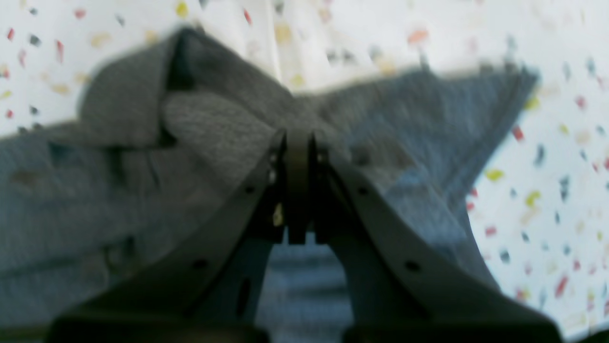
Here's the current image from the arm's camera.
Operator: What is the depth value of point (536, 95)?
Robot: 16.4 cm
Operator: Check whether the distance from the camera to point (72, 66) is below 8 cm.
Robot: No
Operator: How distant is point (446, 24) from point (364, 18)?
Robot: 4.9 cm
